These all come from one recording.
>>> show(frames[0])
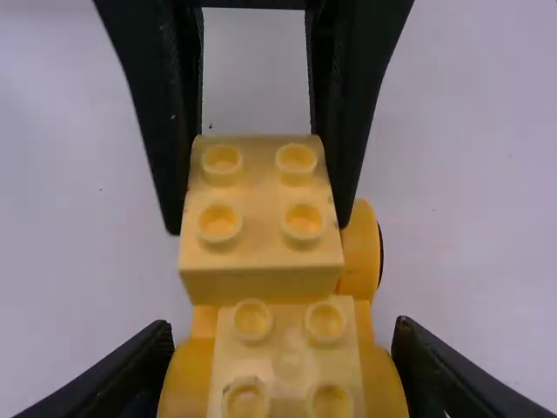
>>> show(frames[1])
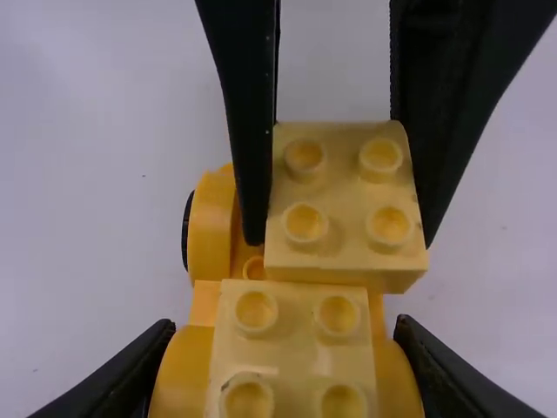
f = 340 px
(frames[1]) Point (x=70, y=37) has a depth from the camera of 17 cm.
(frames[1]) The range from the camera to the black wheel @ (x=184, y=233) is 9 cm.
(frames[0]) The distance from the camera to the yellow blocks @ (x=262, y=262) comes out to 7 cm.
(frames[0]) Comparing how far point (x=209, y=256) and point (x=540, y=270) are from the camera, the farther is point (x=540, y=270).
